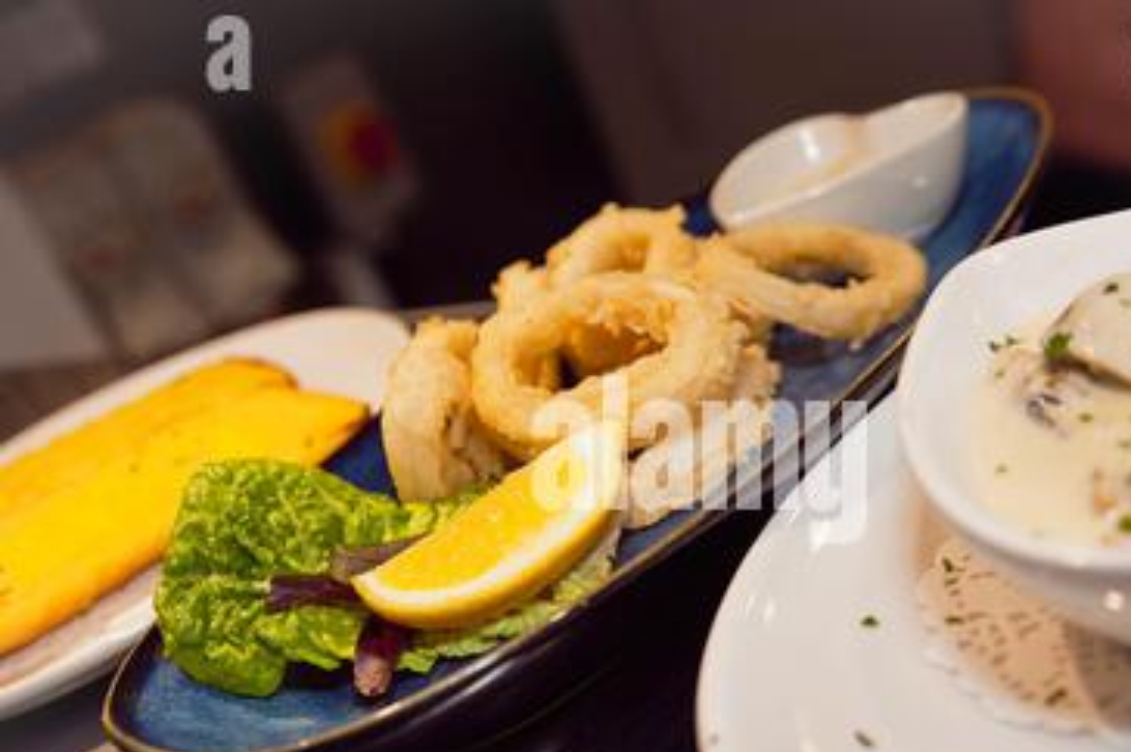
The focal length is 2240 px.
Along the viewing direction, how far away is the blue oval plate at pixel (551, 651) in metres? Around 0.495 m
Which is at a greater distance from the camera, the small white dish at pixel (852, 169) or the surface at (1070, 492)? The small white dish at pixel (852, 169)
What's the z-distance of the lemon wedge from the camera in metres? Around 0.525 m
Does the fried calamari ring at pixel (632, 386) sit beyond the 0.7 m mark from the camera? No
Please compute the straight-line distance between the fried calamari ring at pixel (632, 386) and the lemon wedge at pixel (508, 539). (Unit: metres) Around 0.068 m
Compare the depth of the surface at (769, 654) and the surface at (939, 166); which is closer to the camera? The surface at (769, 654)
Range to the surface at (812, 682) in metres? Around 0.466 m
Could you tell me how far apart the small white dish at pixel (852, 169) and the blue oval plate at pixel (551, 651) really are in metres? Around 0.222 m
